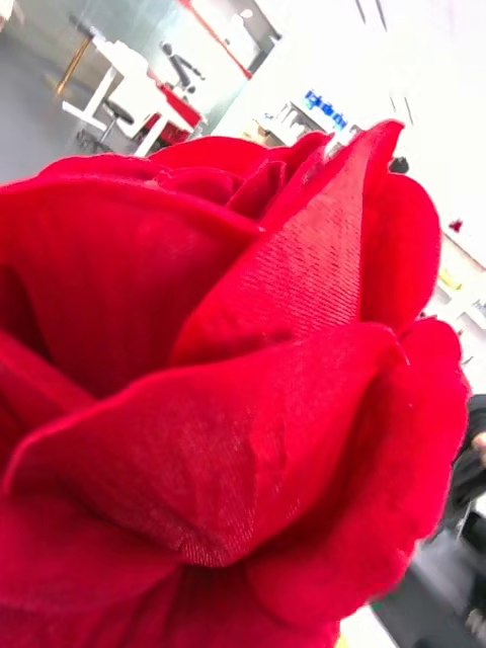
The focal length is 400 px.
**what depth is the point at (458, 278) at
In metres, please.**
Around 4.798 m

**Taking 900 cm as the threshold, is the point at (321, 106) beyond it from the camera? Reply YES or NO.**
NO

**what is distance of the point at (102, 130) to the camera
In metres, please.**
Around 4.637 m

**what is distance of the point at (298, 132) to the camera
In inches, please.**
Around 228.1 in

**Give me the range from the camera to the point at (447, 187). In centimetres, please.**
Around 505.5 cm

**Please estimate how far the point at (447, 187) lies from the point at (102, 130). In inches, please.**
Around 170.2 in

